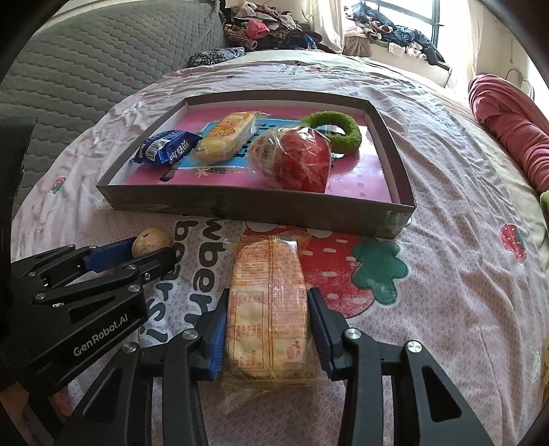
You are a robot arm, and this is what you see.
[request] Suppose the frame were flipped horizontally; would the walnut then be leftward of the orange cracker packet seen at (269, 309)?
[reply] No.
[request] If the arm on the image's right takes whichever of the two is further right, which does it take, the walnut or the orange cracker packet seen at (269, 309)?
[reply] The orange cracker packet.
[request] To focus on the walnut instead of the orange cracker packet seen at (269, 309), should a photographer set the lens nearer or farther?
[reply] Farther.
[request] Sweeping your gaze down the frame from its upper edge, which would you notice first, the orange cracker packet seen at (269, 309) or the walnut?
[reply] The walnut.
